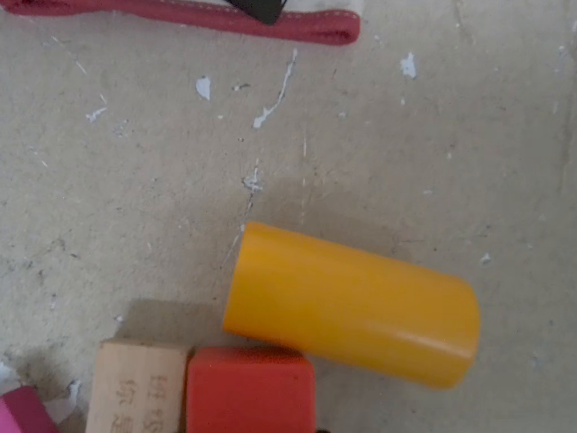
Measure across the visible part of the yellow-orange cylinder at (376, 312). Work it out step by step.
Physical size: about 6.2 cm
Edges: (234, 274), (478, 340)
Size in the image = sqrt((478 - 234)^2 + (340 - 274)^2) = 253 px
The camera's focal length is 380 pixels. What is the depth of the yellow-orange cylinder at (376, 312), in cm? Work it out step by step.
Distance from the camera = focal length * physical size / size in the image = 380 * 6.2 / 253 = 9.3 cm
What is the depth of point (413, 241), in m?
0.124
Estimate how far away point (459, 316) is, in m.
0.095
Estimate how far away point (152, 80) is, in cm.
12.9
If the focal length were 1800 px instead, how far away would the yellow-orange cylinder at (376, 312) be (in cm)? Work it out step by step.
Distance from the camera = focal length * physical size / size in the image = 1800 * 6.2 / 253 = 44.1 cm
